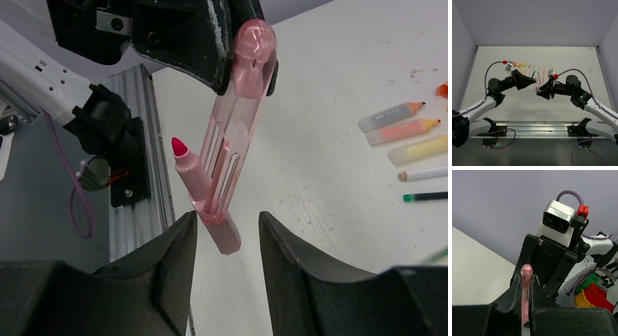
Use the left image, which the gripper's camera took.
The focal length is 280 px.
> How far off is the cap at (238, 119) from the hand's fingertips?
5.9 cm
